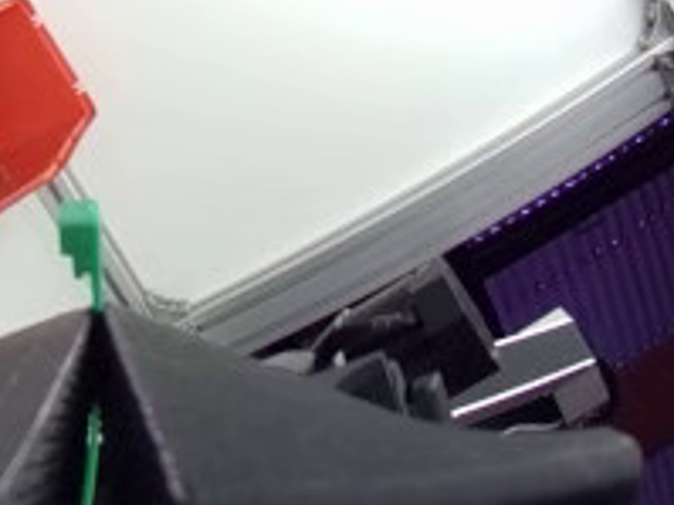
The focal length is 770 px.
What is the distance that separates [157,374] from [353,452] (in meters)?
0.03

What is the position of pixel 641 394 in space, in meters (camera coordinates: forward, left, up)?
(2.537, -1.093, -0.518)

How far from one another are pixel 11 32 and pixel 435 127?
0.49 m

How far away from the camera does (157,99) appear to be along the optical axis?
32.82 inches

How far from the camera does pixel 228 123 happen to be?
0.85 m

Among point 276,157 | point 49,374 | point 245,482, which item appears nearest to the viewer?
point 245,482

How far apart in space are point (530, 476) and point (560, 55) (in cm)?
90.9

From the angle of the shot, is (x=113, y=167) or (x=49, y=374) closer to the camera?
(x=49, y=374)

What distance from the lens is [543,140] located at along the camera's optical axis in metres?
0.88

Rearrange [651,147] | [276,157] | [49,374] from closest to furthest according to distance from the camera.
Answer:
[49,374] → [276,157] → [651,147]

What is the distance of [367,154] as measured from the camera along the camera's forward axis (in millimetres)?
890

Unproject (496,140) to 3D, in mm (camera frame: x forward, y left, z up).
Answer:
(892, -191, 123)

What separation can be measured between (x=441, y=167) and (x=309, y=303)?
0.723 ft

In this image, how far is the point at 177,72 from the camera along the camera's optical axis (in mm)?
826

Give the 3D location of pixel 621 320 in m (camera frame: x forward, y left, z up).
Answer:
(2.944, -1.154, -0.300)

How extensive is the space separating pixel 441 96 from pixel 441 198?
116mm

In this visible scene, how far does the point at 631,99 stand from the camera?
876 millimetres

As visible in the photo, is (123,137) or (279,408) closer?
(279,408)

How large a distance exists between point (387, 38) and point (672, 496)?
337.4 centimetres

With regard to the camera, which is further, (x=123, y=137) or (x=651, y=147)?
(x=651, y=147)

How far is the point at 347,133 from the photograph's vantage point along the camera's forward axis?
2.880ft

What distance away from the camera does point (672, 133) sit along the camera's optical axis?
9.233 feet

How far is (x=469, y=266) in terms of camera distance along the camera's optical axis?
273.7 cm
